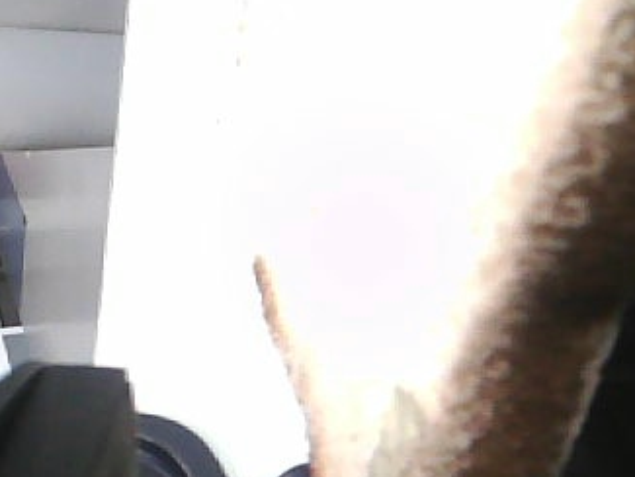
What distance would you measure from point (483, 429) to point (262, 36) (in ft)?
0.260

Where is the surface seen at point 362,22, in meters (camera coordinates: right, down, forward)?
(0.005, -0.024, 0.104)

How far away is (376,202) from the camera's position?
9.8 cm

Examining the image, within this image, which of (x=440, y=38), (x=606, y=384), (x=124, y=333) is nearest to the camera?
(x=440, y=38)

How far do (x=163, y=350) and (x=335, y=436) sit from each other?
0.430m

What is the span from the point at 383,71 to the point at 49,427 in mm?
51

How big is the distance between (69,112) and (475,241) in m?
1.035

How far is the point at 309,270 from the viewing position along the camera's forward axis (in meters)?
0.117

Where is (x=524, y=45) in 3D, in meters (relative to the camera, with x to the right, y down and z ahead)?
(0.016, -0.015, 0.073)

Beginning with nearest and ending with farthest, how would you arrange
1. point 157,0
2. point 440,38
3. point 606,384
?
point 440,38
point 606,384
point 157,0

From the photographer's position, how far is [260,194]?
138 millimetres

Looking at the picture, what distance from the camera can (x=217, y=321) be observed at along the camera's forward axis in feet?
1.464

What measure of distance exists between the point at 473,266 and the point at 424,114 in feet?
0.058

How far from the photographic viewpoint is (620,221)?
71 millimetres

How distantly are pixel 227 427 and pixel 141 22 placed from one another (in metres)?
0.239

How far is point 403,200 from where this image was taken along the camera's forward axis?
0.092 meters

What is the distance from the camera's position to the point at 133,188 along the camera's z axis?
56.6 centimetres

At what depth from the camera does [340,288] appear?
10.7cm

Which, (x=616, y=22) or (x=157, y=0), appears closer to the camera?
(x=616, y=22)

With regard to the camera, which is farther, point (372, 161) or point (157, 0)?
point (157, 0)

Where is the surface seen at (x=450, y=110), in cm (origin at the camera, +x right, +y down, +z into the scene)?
(1.2, -1.1, 8.4)

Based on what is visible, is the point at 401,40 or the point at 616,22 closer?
the point at 616,22

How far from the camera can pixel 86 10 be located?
3.586 ft
